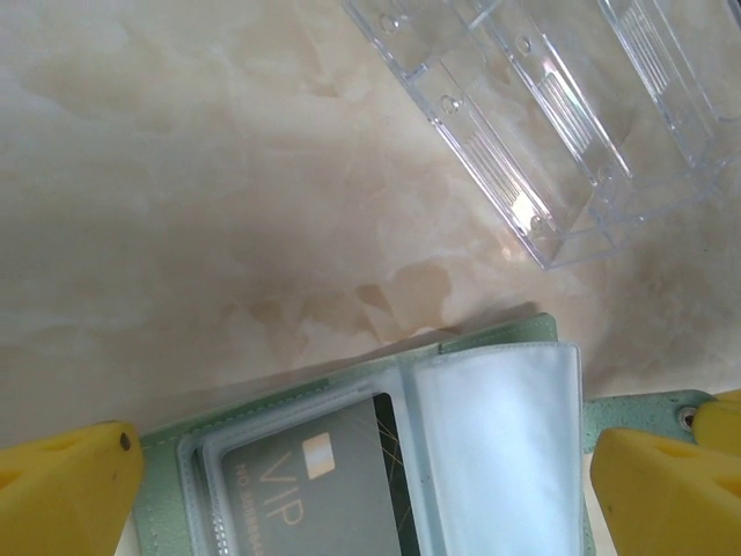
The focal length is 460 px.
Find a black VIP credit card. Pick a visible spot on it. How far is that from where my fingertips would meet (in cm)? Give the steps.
Where the fingertips would meet: at (366, 448), depth ~ 9.4 cm
Black VIP credit card: at (317, 489), depth ~ 13.1 cm
Ahead = object depth - fingertip depth = 13.1 - 9.4 = 3.7 cm
Right of the fingertips ~ -1.4 cm
Down from the fingertips ~ 2.5 cm
Total distance = sqrt(ahead**2 + right**2 + down**2) = sqrt(3.7**2 + (-1.4)**2 + 2.5**2) = 4.7 cm
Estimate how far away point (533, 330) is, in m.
0.185
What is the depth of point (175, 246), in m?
0.125
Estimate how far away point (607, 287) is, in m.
0.218
